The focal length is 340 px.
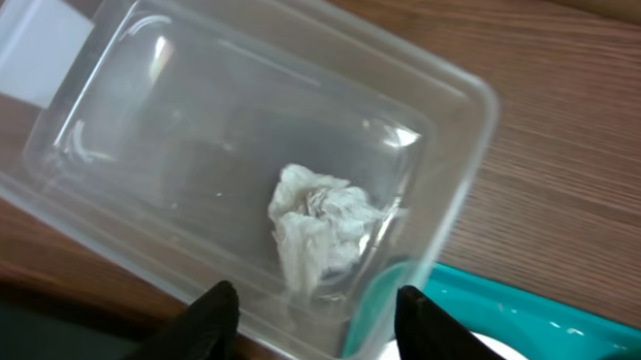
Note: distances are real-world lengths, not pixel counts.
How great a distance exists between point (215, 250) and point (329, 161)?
0.409 ft

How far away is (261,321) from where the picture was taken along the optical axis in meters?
0.283

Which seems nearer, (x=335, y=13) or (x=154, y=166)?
(x=335, y=13)

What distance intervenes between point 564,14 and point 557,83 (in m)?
0.063

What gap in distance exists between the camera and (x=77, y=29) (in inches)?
10.85

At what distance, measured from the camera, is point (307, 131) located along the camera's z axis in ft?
0.964

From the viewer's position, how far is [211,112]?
0.299 m

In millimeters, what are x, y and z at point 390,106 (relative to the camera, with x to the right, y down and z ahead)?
(60, -63, 290)

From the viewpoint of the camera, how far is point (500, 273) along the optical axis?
0.278 m

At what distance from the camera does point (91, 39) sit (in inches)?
11.66

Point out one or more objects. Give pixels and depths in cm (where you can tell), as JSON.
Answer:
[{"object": "crumpled white tissue", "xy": [322, 226], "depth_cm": 27.8}, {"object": "clear tub", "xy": [193, 128]}, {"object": "white label", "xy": [33, 56], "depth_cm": 24.8}]

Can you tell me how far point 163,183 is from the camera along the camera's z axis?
0.965 feet

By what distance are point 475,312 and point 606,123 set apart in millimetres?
198

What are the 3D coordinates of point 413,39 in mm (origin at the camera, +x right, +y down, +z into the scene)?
(83, -125, 299)

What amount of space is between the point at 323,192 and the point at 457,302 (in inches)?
5.67

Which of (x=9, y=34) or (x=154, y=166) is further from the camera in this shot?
(x=154, y=166)

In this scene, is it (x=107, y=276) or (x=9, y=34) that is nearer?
(x=9, y=34)

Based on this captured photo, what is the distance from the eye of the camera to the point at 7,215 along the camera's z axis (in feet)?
0.976
